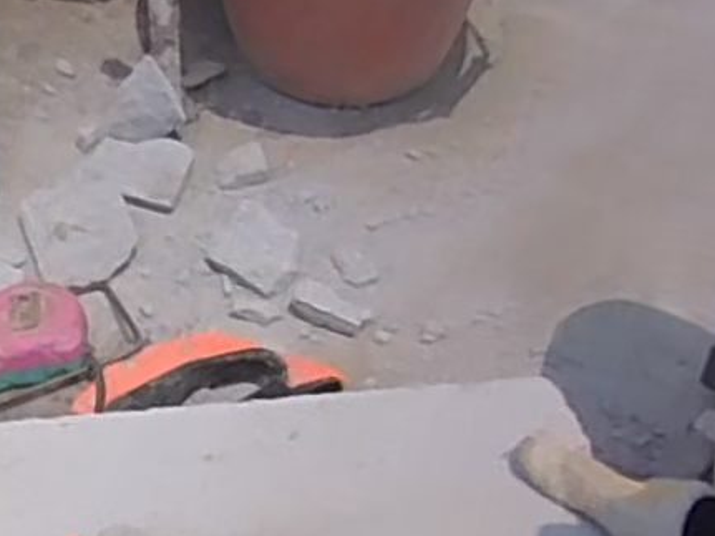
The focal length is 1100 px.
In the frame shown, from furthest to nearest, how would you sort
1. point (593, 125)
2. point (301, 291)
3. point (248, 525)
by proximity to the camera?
point (593, 125) → point (301, 291) → point (248, 525)

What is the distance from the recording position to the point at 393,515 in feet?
1.760

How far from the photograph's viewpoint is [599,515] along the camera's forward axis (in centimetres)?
53.4

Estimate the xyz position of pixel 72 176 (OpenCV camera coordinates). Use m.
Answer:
(-0.215, -0.069, 0.817)

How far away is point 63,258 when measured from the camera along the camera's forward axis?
31.16 inches

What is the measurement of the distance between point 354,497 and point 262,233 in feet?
1.082

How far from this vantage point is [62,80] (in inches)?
36.26

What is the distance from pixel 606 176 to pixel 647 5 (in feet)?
0.661

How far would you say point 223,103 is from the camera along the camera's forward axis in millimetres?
916

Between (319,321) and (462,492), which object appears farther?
(319,321)

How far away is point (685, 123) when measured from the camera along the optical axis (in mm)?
946

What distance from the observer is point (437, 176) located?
89.3 centimetres

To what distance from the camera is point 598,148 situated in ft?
3.040

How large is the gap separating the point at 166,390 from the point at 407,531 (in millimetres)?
250

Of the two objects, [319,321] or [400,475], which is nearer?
[400,475]

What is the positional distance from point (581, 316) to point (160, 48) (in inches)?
14.83

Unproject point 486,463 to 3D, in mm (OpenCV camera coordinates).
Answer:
(65, 101, 573)

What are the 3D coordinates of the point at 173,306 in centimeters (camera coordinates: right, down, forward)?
(-13.4, 2.8, 79.5)

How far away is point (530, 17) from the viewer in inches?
39.16

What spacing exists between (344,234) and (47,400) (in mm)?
260

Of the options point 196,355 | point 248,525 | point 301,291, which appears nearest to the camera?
point 248,525

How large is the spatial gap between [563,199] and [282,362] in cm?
28.7

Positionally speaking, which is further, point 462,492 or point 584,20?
point 584,20
